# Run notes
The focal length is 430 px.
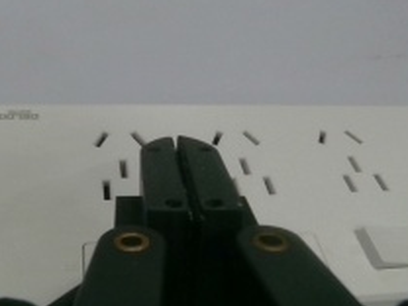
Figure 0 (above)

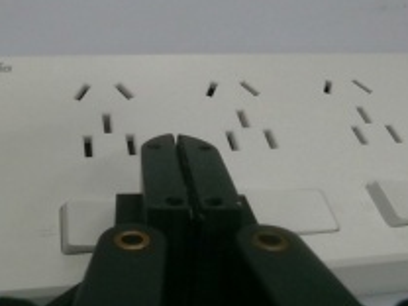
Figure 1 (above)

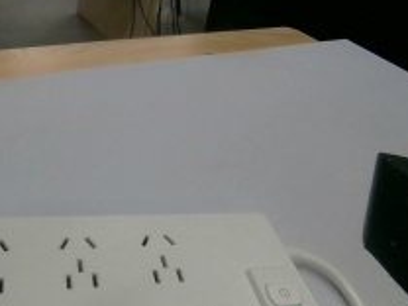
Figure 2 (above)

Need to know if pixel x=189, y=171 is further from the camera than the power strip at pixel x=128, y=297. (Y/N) Y
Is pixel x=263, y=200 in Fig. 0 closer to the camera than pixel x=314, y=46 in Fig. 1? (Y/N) Y
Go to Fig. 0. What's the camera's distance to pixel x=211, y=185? roughly 8.7cm
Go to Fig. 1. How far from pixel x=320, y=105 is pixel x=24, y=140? roughly 9.9cm
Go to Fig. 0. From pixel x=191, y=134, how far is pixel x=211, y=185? roughly 7.8cm
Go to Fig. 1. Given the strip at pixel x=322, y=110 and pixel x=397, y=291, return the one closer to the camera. pixel x=397, y=291
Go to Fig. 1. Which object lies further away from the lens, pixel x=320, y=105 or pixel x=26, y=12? pixel x=26, y=12
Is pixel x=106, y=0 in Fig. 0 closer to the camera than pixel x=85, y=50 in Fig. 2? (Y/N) Y
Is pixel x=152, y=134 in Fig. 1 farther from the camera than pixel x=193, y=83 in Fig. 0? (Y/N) N
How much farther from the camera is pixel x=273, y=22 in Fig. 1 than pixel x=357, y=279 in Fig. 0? 9.7cm
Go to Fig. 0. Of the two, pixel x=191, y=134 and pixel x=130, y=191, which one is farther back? pixel x=191, y=134
